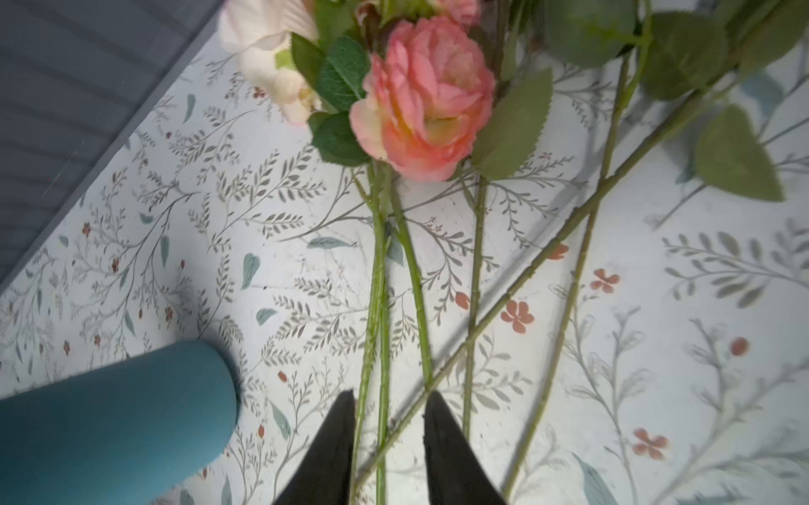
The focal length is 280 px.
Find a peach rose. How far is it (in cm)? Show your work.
Location: (422, 112)
Endpoints: (371, 66), (481, 127)
Span in the image = √((481 - 371)² + (127 - 66)²) = 126 px
Actual span ≈ 5.7 cm
Depth = focal length · actual span / span in the image = 280 · 5.7 / 126 = 12.7 cm
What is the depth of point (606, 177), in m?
0.145
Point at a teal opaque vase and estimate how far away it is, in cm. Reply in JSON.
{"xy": [108, 435], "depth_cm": 16.5}
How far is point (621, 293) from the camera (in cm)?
14.3
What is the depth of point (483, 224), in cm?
16.7
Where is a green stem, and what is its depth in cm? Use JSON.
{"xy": [405, 239], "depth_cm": 18.4}
